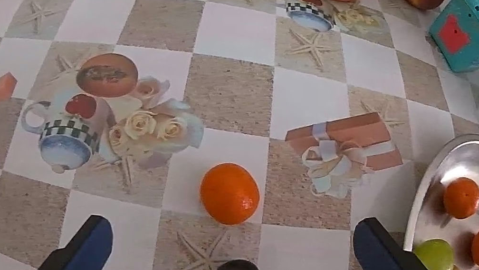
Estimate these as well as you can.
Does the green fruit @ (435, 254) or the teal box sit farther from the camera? the teal box
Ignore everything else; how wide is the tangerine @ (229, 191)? around 1.3 inches
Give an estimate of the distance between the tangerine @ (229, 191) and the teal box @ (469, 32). around 12.2 inches
